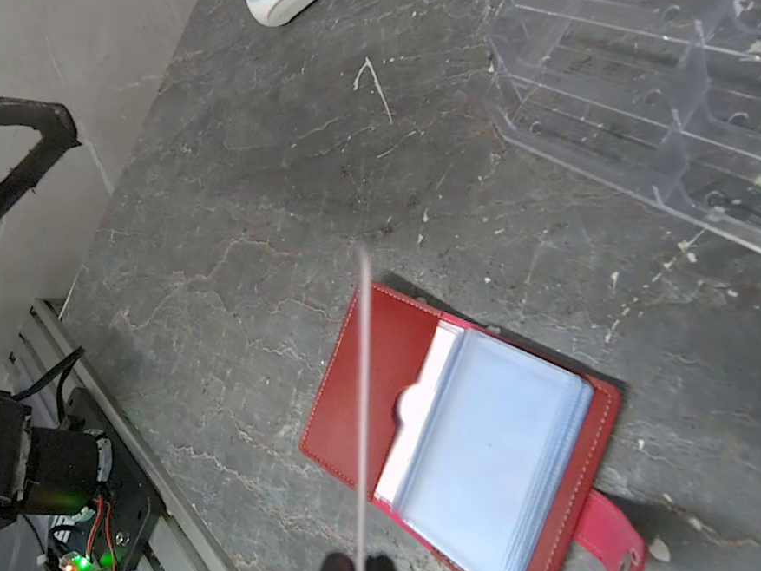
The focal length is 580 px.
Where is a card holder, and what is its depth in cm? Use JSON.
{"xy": [426, 344], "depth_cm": 31.5}
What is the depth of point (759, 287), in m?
0.23
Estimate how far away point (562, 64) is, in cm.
32.3
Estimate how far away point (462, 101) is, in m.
0.36
